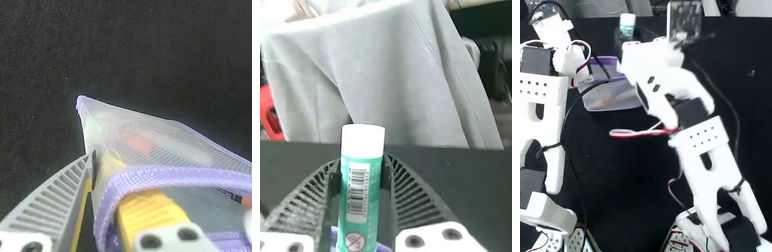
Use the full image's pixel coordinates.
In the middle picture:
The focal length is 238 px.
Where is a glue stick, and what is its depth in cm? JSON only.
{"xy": [362, 138], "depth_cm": 12.0}
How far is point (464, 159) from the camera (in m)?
0.416
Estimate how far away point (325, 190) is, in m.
0.105
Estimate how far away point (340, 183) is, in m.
0.129
